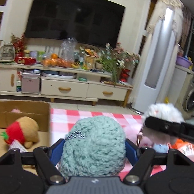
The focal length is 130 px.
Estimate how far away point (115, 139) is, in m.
0.125
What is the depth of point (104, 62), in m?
1.491
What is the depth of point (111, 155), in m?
0.117
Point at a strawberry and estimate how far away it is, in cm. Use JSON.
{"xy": [20, 132], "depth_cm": 26.2}
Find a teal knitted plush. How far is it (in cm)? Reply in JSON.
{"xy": [95, 145], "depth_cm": 12.1}
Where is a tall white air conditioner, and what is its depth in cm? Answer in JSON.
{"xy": [156, 62], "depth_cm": 137.0}
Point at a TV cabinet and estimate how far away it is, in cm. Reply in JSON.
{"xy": [64, 88], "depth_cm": 131.9}
